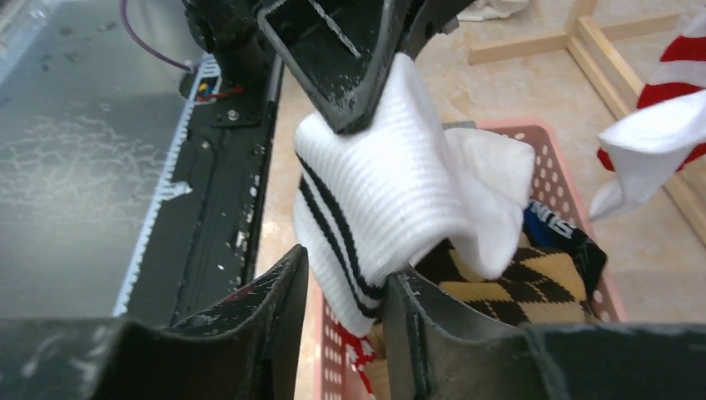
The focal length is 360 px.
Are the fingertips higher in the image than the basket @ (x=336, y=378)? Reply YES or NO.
YES.
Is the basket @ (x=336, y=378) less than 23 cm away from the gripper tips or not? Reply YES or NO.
YES.
